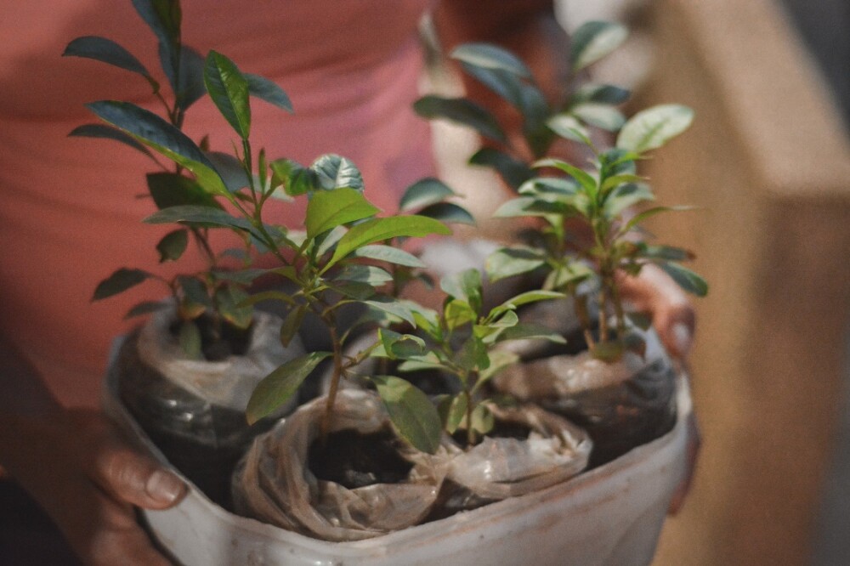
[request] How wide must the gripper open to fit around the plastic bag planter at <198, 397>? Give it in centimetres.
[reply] 10.2 centimetres
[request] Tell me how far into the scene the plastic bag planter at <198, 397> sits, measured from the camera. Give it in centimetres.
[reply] 77.8 centimetres
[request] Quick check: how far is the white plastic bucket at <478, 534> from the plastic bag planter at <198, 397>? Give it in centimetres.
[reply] 18.2 centimetres
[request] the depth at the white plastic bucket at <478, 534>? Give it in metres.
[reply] 0.733 metres
